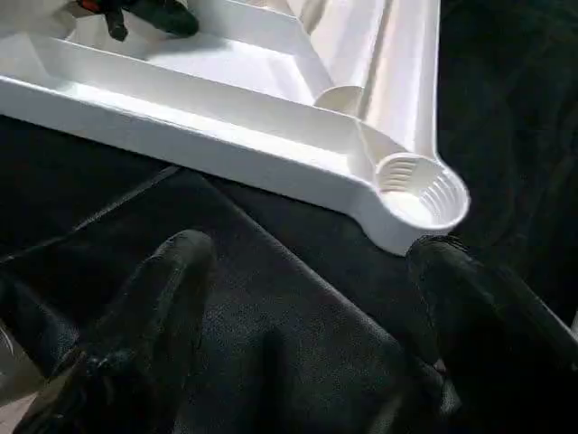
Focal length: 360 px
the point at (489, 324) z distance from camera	7.0 centimeters
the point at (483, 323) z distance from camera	7.1 centimeters
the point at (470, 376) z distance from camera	7.8 centimeters
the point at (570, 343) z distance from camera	5.8 centimeters
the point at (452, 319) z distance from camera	8.2 centimeters
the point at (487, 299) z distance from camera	7.0 centimeters
